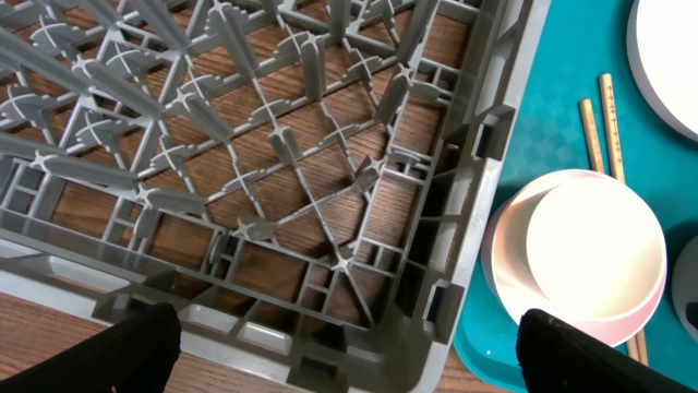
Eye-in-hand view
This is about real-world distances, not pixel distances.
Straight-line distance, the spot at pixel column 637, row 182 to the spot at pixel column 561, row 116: 0.08 m.
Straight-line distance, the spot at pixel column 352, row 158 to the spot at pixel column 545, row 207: 0.14 m.
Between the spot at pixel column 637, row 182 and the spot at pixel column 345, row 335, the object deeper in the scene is the spot at pixel column 637, row 182.
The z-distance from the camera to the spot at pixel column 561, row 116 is 0.28 m.
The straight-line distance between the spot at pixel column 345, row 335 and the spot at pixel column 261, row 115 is 0.16 m.
